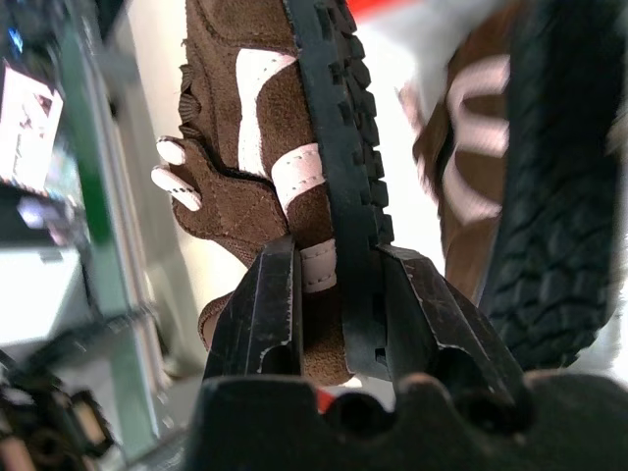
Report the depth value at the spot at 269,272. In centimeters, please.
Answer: 7.9 cm
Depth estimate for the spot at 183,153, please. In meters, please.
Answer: 0.134 m
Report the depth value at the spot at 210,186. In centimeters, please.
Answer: 12.8 cm
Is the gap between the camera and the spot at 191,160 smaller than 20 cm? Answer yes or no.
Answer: Yes
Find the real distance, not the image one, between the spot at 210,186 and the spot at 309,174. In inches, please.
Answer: 1.7 in
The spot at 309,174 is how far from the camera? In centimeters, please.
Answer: 9.9 cm
